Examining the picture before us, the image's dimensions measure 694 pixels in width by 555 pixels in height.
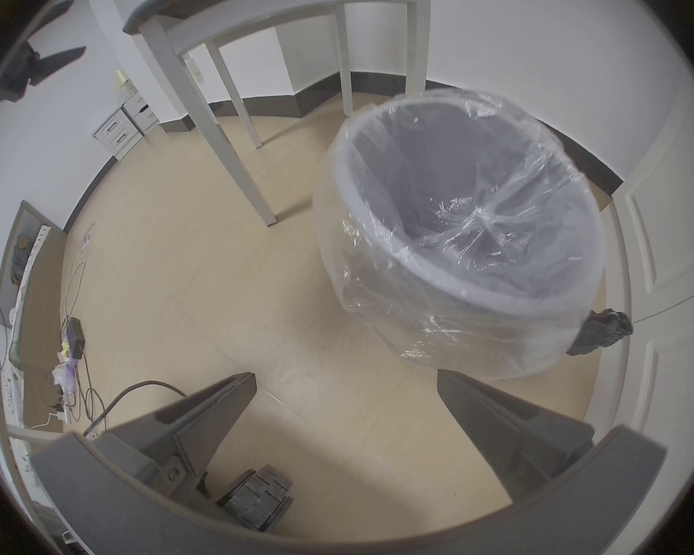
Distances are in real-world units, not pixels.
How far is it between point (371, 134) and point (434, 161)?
0.084 metres

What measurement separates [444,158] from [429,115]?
2.00 inches

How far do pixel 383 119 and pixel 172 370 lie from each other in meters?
0.564

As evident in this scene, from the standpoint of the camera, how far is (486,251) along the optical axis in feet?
0.675

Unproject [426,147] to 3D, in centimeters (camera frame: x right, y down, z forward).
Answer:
(8.5, -13.8, 18.1)

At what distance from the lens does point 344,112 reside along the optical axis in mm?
562

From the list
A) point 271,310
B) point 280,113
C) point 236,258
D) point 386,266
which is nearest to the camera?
point 386,266

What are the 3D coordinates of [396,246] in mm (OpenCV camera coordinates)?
(25, -15, 96)

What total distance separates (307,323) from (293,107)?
74.7cm

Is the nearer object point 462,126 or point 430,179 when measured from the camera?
point 462,126

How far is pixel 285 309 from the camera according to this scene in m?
0.340

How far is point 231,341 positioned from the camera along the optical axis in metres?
0.328

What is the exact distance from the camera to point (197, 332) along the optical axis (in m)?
0.343

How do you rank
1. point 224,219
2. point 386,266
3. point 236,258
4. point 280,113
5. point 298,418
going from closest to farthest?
point 386,266, point 298,418, point 236,258, point 224,219, point 280,113

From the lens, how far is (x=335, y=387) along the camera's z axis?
0.283 metres

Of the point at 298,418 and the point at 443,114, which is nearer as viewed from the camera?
the point at 443,114

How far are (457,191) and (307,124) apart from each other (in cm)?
62.5

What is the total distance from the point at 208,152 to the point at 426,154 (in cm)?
86.8

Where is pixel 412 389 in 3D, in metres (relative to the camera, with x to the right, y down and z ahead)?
(0.100, 0.169, 0.269)

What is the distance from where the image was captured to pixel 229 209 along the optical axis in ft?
1.511

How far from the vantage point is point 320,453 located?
245 mm

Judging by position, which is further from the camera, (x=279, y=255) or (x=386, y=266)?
(x=279, y=255)

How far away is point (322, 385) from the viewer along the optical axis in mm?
286
